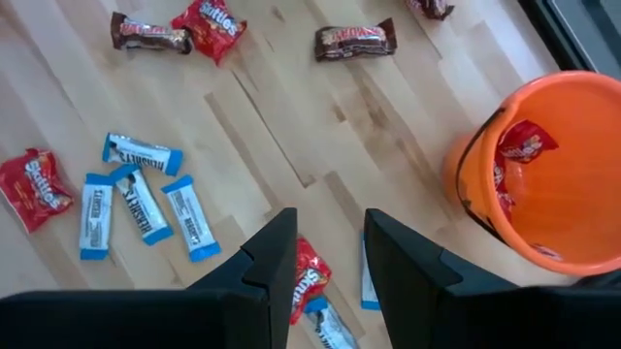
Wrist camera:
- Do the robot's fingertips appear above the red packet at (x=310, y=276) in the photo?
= yes
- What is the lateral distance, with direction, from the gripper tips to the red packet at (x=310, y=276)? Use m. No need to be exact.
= left 0.01
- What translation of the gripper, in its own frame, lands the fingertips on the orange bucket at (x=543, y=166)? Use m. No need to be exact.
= right 0.26, down 0.06 and forward 0.24
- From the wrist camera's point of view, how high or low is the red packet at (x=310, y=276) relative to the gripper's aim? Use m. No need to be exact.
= down 0.18
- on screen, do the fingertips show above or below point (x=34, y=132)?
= below
